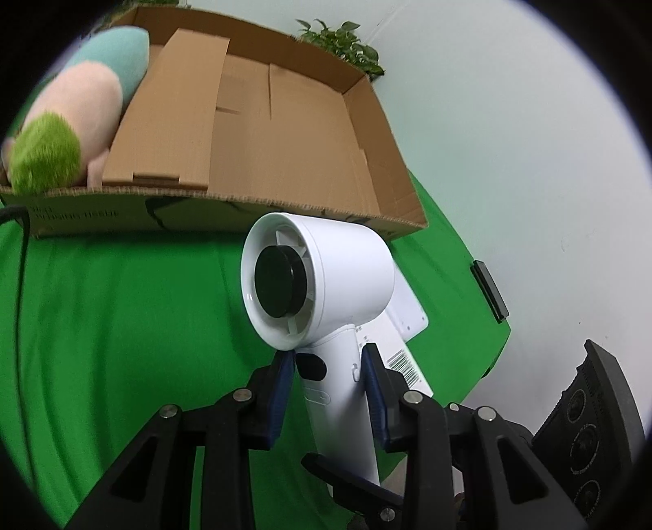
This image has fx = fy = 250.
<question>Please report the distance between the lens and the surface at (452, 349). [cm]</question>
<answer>30.3</answer>
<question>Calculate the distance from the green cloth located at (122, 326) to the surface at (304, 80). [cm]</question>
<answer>42.7</answer>
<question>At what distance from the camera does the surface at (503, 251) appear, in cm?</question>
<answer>52.9</answer>
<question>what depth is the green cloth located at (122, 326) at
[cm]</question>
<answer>11.4</answer>
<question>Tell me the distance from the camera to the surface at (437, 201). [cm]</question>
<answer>67.4</answer>
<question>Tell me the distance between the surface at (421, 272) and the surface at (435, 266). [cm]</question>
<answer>6.5</answer>
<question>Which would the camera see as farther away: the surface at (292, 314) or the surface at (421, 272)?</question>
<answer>surface at (421, 272)</answer>
